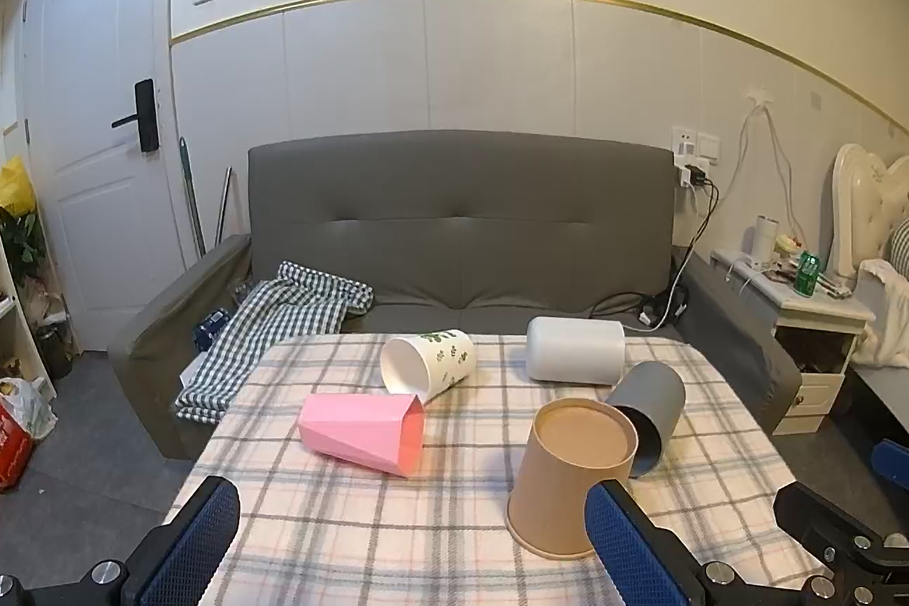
Query: From the camera's view, which of the two is not the rightmost: the brown paper cup at (580, 441) or the white cup at (424, 365)?
Options: the brown paper cup | the white cup
Result: the white cup
Query: Sorting objects by depth in ascending order, with depth measured from the camera, which comes first, the brown paper cup at (580, 441) or the white cup at (424, 365)?
Options: the white cup | the brown paper cup
Result: the brown paper cup
Query: With the photo rotated by two full turns, is the white cup at (424, 365) to the right or left of the brown paper cup at (580, 441)?
Options: right | left
Result: left
